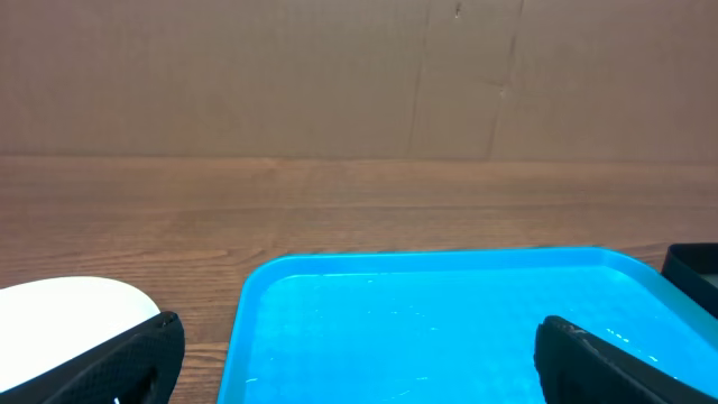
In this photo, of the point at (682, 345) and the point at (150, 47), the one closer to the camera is the point at (682, 345).
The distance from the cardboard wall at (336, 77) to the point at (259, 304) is 36.3 centimeters.
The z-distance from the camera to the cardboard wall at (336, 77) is 54.8 centimeters.
